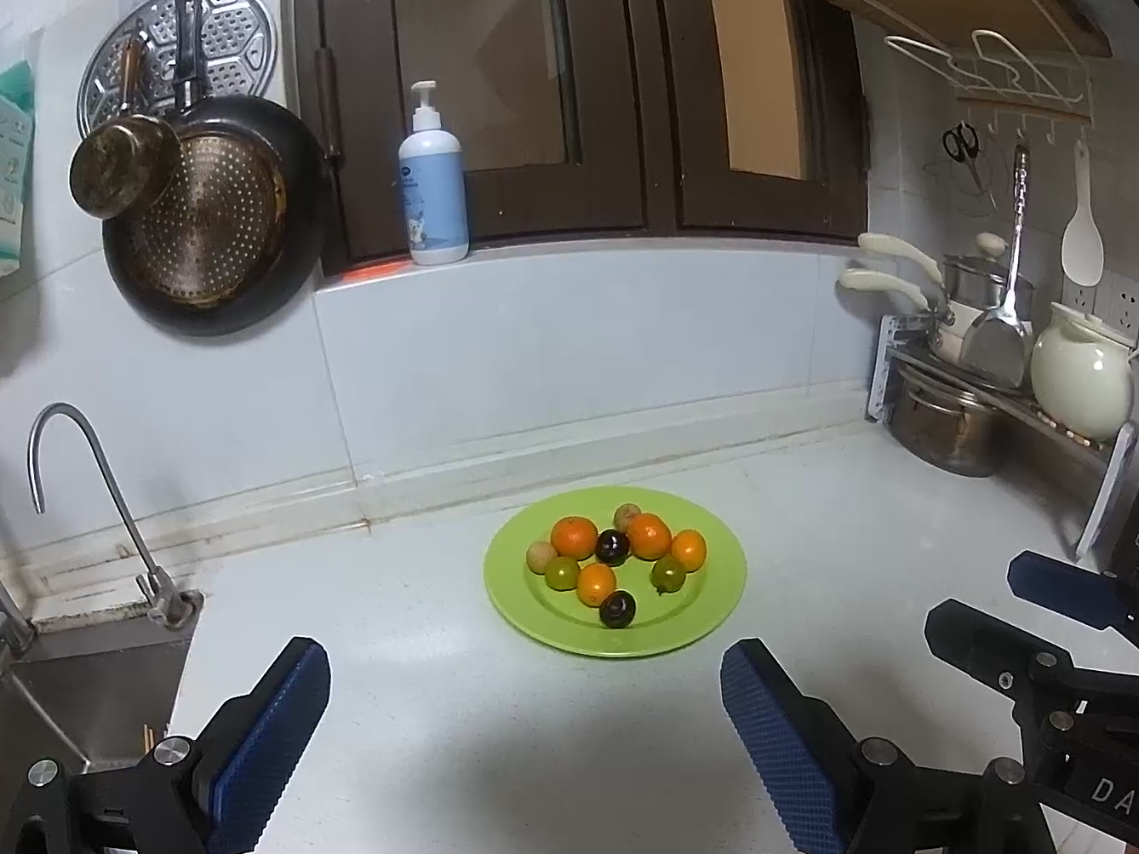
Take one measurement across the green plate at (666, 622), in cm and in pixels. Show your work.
Real size ≈ 21.5 cm
Edges: (484, 572), (746, 572)
Size in the image = 746 - 484 = 262 px
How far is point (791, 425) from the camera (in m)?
0.629
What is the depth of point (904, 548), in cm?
41.8
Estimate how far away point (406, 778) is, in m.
0.288
